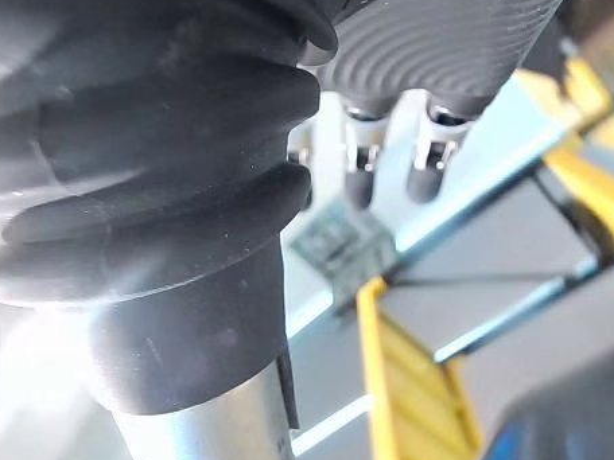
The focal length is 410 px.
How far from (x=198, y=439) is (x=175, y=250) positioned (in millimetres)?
48

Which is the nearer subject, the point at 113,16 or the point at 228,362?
the point at 113,16

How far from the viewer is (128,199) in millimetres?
62

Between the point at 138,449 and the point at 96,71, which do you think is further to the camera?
the point at 138,449

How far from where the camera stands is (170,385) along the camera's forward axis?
0.260ft

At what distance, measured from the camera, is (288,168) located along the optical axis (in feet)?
0.248

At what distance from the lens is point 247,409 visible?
90 millimetres

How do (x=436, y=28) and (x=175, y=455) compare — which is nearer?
(x=175, y=455)

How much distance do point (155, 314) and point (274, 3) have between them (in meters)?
0.054

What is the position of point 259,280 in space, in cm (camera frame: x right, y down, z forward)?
(-1.0, 1.1, 8.4)

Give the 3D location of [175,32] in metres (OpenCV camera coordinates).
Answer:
(-0.016, -0.024, 0.051)

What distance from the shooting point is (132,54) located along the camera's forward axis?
51 mm

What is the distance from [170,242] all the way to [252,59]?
0.030m

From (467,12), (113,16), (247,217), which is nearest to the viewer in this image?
(113,16)

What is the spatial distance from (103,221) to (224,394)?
46mm

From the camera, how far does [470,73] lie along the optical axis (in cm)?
14.4

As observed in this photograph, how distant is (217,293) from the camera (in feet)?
0.251

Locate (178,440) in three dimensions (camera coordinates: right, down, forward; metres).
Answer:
(-0.028, 0.046, 0.086)

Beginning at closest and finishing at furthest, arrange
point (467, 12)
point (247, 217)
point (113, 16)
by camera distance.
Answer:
point (113, 16)
point (247, 217)
point (467, 12)

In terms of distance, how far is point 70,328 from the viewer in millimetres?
72

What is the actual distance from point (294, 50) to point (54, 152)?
3.7 centimetres

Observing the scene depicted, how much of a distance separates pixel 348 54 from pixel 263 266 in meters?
0.085

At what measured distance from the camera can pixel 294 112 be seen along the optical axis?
0.216 feet
